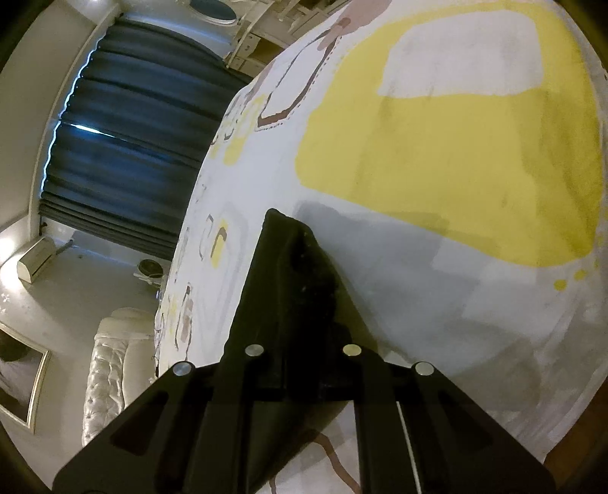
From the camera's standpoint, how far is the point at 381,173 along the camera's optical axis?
0.406 feet

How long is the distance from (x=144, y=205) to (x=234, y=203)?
118.76 inches

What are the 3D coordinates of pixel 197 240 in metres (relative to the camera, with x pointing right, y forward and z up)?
(-0.299, 0.599, 0.013)

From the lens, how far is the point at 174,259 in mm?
1265

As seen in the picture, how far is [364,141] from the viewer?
140mm

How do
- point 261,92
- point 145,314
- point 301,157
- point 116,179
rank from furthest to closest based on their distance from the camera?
1. point 116,179
2. point 145,314
3. point 261,92
4. point 301,157

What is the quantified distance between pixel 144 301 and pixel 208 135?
220.7 centimetres

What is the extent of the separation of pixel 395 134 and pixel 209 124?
309.7 centimetres

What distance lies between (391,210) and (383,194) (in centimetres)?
1.1

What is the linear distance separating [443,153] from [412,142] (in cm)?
2.2

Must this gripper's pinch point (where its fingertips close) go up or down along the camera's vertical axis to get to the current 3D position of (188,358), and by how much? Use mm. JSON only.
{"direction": "down", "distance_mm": 203}

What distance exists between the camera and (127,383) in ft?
3.34

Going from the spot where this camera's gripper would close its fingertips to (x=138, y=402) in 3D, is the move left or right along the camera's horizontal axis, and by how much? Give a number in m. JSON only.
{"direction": "left", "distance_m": 0.052}

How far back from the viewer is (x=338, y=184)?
0.15 meters

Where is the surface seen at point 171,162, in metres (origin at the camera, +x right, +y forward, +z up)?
(-1.709, 2.492, 1.061)

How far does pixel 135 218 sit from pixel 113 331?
68.60 inches

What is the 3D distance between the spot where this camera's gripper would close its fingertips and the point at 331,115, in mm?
159

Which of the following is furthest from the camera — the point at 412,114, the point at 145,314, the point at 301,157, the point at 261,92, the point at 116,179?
the point at 116,179

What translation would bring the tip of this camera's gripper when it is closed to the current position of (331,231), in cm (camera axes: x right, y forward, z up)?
(1.6, 1.9, 4.5)

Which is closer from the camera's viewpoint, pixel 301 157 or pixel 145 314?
pixel 301 157

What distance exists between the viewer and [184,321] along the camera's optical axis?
19.94 inches

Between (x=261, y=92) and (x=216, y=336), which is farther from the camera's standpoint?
(x=261, y=92)

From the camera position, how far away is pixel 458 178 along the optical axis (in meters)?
0.09

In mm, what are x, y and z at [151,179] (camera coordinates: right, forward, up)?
(-1991, 2453, 852)

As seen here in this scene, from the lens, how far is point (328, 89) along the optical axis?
0.20 meters

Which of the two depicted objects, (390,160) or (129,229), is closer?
(390,160)

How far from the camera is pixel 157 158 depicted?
2392 millimetres
